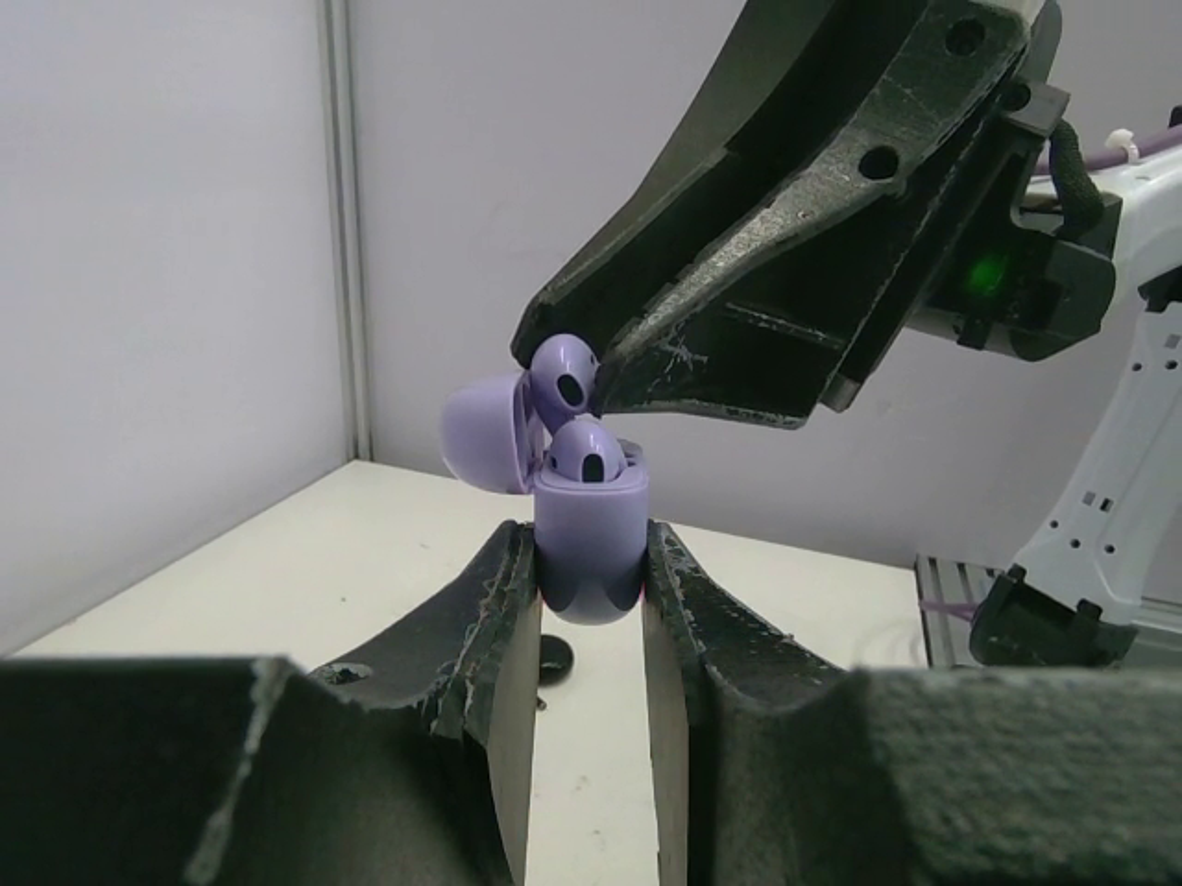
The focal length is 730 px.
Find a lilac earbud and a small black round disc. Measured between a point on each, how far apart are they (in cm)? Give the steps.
Lilac earbud: at (564, 364), depth: about 13.4 cm
Small black round disc: at (556, 656), depth: about 58.2 cm
Gap in the image plane: about 18.3 cm
Depth gap = 58.2 - 13.4 = 44.8 cm
Distance = sqrt(gap in the image plane^2 + depth gap^2) = sqrt(18.3^2 + 44.8^2) = 48.4 cm
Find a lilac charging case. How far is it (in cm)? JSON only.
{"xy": [588, 525], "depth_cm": 12.2}
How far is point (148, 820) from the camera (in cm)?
3.0
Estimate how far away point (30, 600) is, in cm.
59.9
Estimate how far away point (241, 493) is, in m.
0.808
